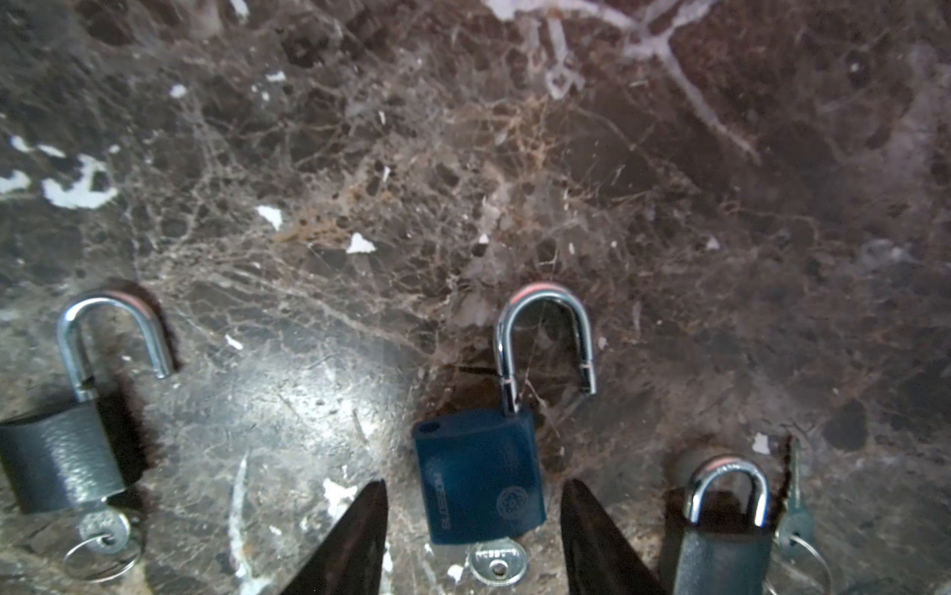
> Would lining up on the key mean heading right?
yes
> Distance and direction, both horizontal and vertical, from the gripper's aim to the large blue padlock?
0.003m right and 0.008m up
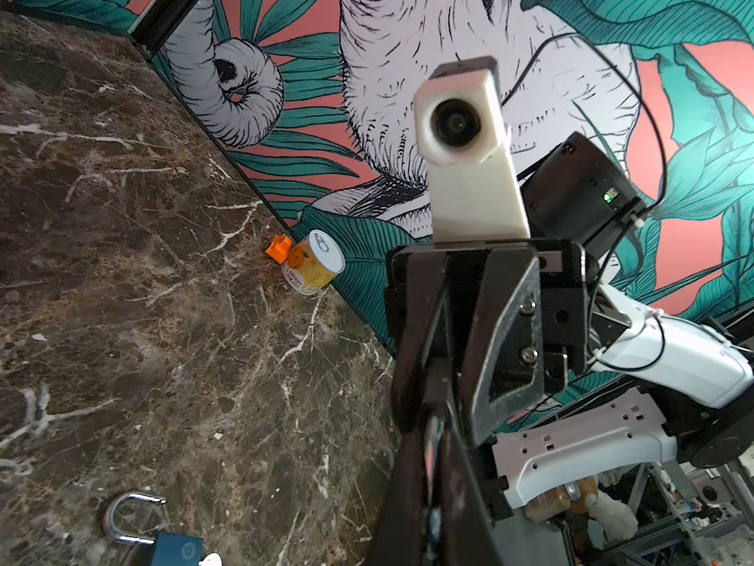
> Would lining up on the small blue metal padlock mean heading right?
no
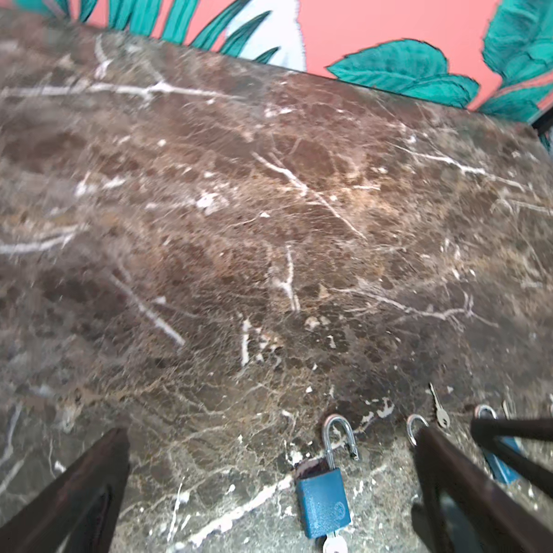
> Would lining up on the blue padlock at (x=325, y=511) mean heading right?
yes
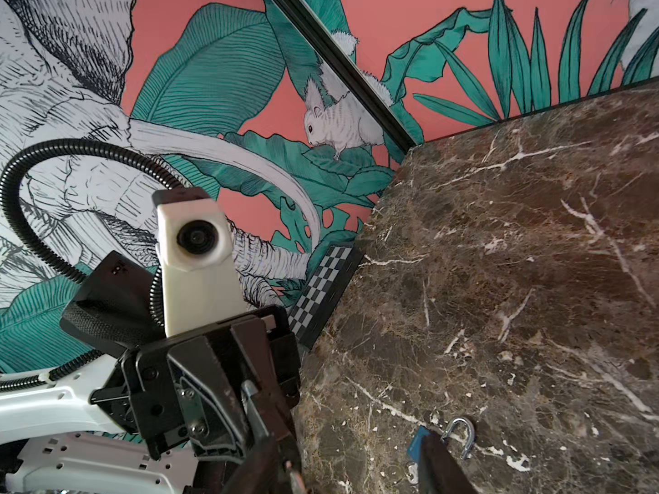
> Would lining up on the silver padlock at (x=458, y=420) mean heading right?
yes
